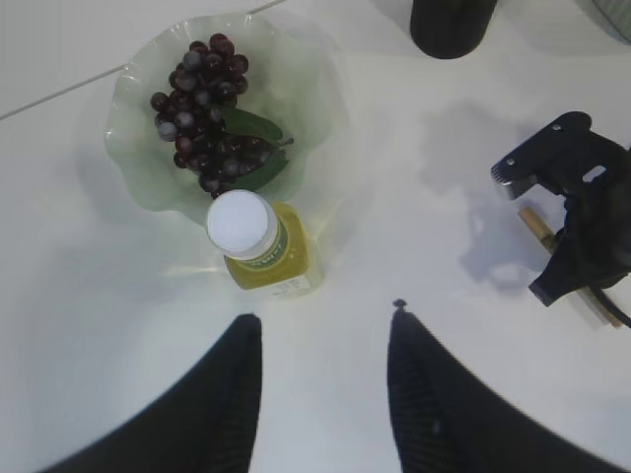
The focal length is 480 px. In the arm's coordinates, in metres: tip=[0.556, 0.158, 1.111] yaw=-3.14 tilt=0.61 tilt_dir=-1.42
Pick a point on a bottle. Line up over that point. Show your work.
Bottle: pixel (261, 240)
Spot straight below the gripper: (356, 341)
Gap right in the picture ≈ -0.051 m
Gap up in the picture ≈ 0.057 m
Picture right, in the arm's axes = (cos(yaw), sin(yaw)) = (cos(-3.14), sin(-3.14)) = (-1.000, -0.002)
Picture up, in the arm's axes = (-sin(yaw), cos(yaw)) = (0.002, -1.000)
Move = gap right × picture right + gap up × picture up = -0.051 × (-1.000, -0.002) + 0.057 × (0.002, -1.000) = (0.051, -0.057) m
Goal = tip + move = (0.556, 0.158) + (0.051, -0.057) = (0.607, 0.101) m
Length of the move = √(0.051² + (-0.057)²) = 0.076 m
Lined up already (within 0.02 m)? 0.076 ≥ 0.02, so no
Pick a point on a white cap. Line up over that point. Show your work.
White cap: pixel (242, 222)
Spot straight below the gripper: (356, 341)
Gap right in the picture ≈ -0.062 m
Gap up in the picture ≈ 0.068 m
Picture right, in the arm's axes = (cos(yaw), sin(yaw)) = (cos(-3.14), sin(-3.14)) = (-1.000, -0.002)
Picture up, in the arm's axes = (-sin(yaw), cos(yaw)) = (0.002, -1.000)
Move = gap right × picture right + gap up × picture up = -0.062 × (-1.000, -0.002) + 0.068 × (0.002, -1.000) = (0.062, -0.068) m
Goal = tip + move = (0.556, 0.158) + (0.062, -0.068) = (0.618, 0.090) m
Length of the move = √(0.062² + (-0.068)²) = 0.092 m
Lined up already (within 0.02 m)? 0.092 ≥ 0.02, so no
